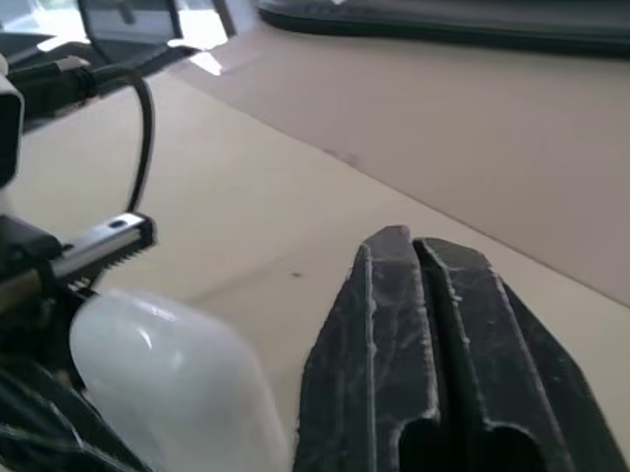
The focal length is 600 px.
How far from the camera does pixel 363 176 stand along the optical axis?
40.5 cm

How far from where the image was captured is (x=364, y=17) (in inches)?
22.74

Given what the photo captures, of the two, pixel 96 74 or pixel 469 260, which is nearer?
pixel 469 260

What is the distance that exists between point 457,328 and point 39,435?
0.121 m

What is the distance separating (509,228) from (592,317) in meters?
0.075

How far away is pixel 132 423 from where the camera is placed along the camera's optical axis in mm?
127

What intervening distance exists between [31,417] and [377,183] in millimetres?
276

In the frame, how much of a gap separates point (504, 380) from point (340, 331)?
0.75 inches

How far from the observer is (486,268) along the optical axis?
0.256 ft

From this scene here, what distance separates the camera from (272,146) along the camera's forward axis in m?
0.473

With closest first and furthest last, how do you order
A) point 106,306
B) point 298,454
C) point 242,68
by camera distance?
point 298,454
point 106,306
point 242,68

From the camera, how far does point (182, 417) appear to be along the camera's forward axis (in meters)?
0.116

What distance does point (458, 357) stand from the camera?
6.5cm

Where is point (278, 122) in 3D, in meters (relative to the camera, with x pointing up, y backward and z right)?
(0.095, -0.501, -0.029)

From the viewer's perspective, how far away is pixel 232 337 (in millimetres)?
122

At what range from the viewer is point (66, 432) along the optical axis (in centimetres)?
14.8

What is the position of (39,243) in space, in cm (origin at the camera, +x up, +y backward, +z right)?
(-0.2, -19.3, -8.4)

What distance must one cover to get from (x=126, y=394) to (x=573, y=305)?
0.220 m

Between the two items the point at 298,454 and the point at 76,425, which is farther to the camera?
the point at 76,425

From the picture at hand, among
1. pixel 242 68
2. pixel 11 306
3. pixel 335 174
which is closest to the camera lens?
pixel 11 306

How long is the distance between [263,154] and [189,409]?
0.364 meters

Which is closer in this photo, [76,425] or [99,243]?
[76,425]

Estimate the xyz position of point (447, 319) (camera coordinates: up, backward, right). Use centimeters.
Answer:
(-1.0, -7.0, 1.6)
